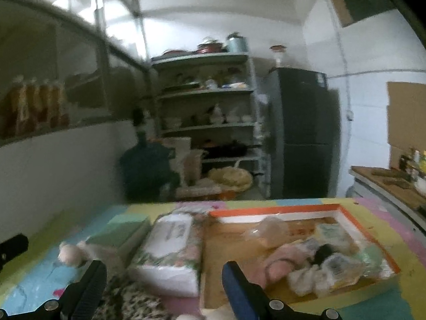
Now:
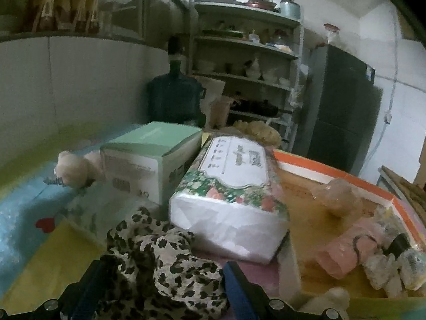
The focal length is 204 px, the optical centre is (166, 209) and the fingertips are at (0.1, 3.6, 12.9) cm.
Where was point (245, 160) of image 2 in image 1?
[172, 235]
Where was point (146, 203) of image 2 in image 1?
[117, 272]
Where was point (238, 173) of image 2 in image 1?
[164, 246]
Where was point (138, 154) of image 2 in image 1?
[107, 245]
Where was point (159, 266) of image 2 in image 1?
[123, 302]
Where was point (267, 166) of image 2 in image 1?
[188, 235]
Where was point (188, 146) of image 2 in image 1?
[138, 232]
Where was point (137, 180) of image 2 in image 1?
[110, 259]
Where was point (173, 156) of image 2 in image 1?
[128, 242]
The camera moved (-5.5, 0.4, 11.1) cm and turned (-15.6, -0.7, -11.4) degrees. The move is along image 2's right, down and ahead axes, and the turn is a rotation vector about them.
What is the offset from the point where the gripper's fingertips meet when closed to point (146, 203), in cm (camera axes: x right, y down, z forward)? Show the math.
Match in image 1: (117, 272)
Lens distortion: too large to triangulate
Estimated depth: about 16.9 cm
Right of the camera = (x - centre x) * depth / focal length = (146 - 166) * 16.9 / 204 = -1.7 cm
Down from the camera = (y - centre y) * depth / focal length = (203 - 209) * 16.9 / 204 = -0.5 cm
Offset = (right, down, depth) - fingertips = (-1.7, -0.5, 16.9) - (0.1, 3.6, 12.9) = (-1.8, -4.1, 4.0) cm
Between the fingers? no
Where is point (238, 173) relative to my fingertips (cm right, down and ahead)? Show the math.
Match in image 1: (164, 246)
Lens distortion: small
With the camera's turn undone = (164, 246) rotated by (15.6, 0.7, 11.4) degrees = (165, 190)
Disparity in x = 165 - 238 = -73 px
Pixels from centre = 165 - 166 = -1 px
Depth = (focal length * move right - pixels from centre * move ahead) / disparity = (204 * (-5.5) - (-1) * 11.1) / (-73) = (-1122 - (-11.1)) / (-73) = -1110.9 / (-73) = 15.2 cm
Right of the camera: about 5.7 cm
Down from the camera: about -2.8 cm
Offset = (right, down, depth) - fingertips = (5.7, -2.8, 15.2) - (0.1, 3.6, 12.9) = (5.6, -6.4, 2.3) cm
Between the fingers? no
